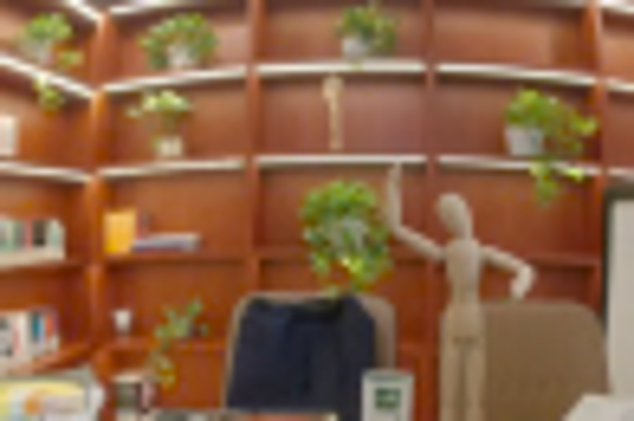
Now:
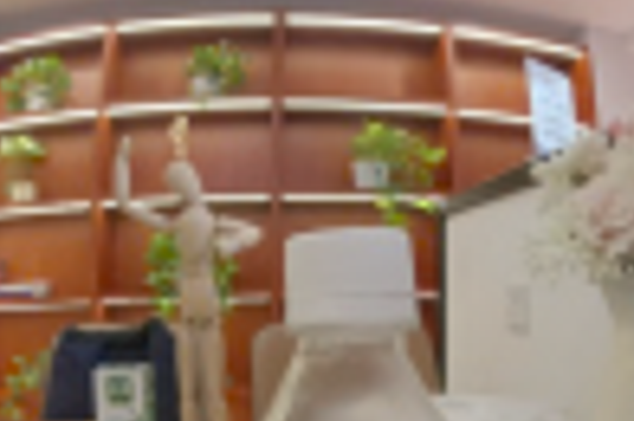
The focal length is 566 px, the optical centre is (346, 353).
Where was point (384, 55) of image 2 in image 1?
[532, 21]
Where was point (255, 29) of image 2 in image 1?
out of view
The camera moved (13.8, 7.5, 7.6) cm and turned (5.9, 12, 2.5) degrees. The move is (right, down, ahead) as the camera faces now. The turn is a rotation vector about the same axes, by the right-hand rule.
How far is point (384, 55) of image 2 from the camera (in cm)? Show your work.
Match in image 1: (532, 21)
Lens distortion: too large to triangulate
Depth ≈ 252.2 cm
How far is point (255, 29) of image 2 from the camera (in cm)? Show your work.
Match in image 1: out of view, so can't triangulate
Depth ≈ 232.8 cm
